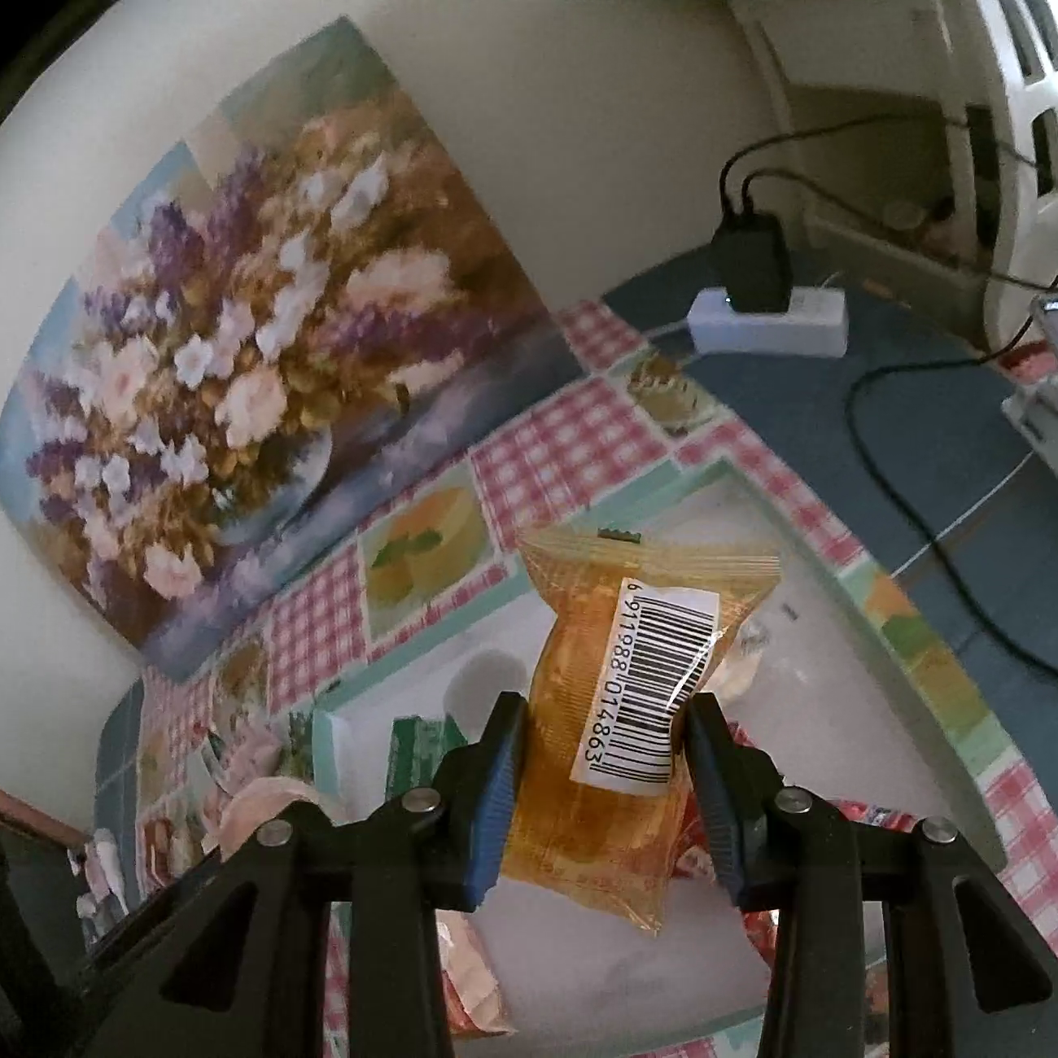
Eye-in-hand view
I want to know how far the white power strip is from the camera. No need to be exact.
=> 282 mm
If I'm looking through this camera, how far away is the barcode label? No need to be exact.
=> 113 mm
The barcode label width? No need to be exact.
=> 20 mm
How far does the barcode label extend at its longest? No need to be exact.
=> 49 mm
